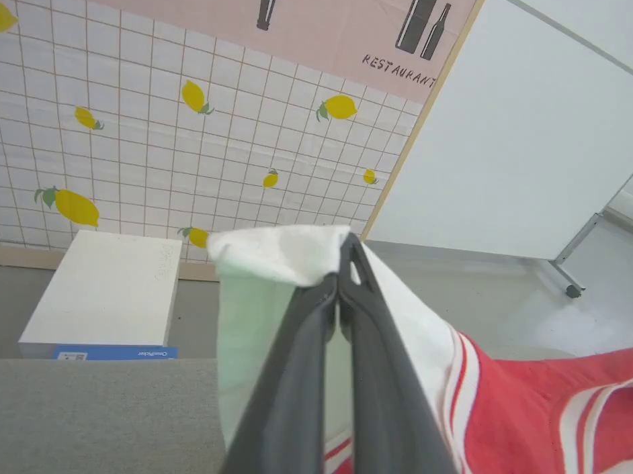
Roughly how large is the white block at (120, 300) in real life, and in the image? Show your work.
Real span ≈ 23.2 cm
Edge pixels: (44, 292), (172, 306)
Span in pixels = √((172 − 44)² + (306 − 292)²) = 129 px
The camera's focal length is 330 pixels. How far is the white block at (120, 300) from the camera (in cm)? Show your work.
Distance = focal length × real span / span in pixels = 330 × 23.2 / 129 = 59.3 cm
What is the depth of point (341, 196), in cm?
83.4
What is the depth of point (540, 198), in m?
1.31
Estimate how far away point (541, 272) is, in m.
1.62
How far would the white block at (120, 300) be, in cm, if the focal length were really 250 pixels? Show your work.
Distance = focal length × real span / span in pixels = 250 × 23.2 / 129 = 45.0 cm
